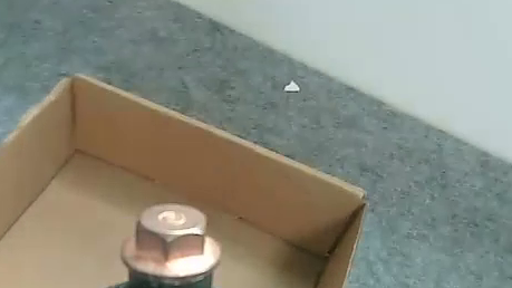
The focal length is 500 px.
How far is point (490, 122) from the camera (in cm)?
32.6
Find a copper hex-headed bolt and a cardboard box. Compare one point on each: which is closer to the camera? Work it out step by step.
Copper hex-headed bolt: at (170, 246), depth ≈ 10.1 cm
Cardboard box: at (21, 242), depth ≈ 24.3 cm
Compare the depths: 10.1 < 24.3
Answer: copper hex-headed bolt
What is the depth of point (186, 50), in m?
0.36
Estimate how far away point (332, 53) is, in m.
0.35
